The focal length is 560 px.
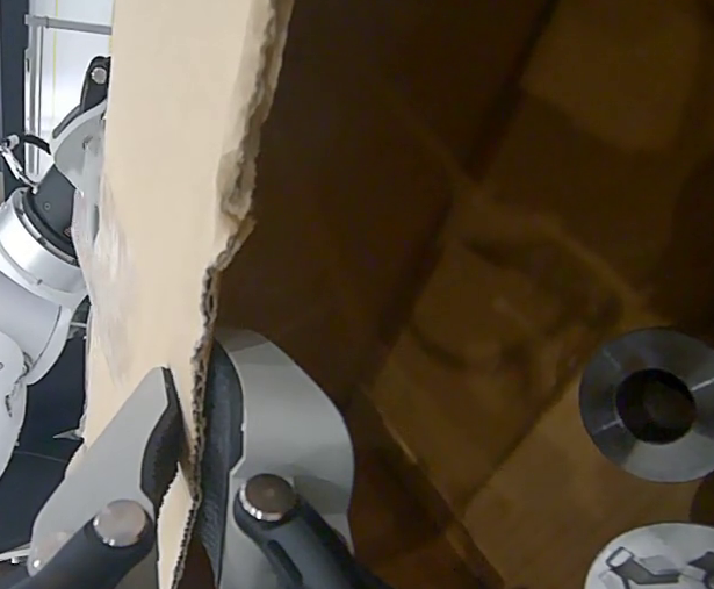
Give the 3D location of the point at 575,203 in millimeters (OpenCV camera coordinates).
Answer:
(74, -30, 218)

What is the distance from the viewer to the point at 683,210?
0.194 metres

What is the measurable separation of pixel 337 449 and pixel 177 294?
0.137 ft

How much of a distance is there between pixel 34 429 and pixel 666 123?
0.824 m

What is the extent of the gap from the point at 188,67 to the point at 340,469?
0.073 meters

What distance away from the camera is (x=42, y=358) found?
355 millimetres

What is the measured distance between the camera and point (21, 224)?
1.028 feet

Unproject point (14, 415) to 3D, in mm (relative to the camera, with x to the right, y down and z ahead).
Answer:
(-234, 85, 345)

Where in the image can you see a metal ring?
(658, 422)

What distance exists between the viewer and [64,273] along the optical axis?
329mm

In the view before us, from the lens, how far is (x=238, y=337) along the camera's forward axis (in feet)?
0.350

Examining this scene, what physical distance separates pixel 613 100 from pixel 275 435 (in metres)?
0.172

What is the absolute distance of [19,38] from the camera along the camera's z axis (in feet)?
1.635

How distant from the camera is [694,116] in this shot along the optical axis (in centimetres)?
19.0

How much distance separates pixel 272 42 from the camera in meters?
0.077
